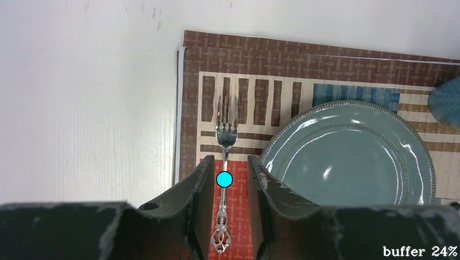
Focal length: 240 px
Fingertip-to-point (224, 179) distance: 15.3 centimetres.
